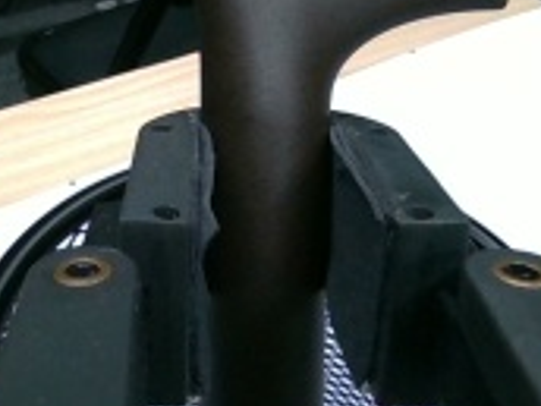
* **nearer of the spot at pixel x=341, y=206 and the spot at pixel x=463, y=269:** The spot at pixel x=463, y=269
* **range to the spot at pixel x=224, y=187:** 101 millimetres
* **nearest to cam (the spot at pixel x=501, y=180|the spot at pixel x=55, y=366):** The spot at pixel x=55, y=366
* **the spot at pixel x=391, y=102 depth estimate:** 339 millimetres
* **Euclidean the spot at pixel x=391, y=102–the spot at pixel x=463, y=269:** 270 millimetres
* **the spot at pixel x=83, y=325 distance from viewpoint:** 65 millimetres
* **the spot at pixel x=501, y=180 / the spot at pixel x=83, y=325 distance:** 260 millimetres
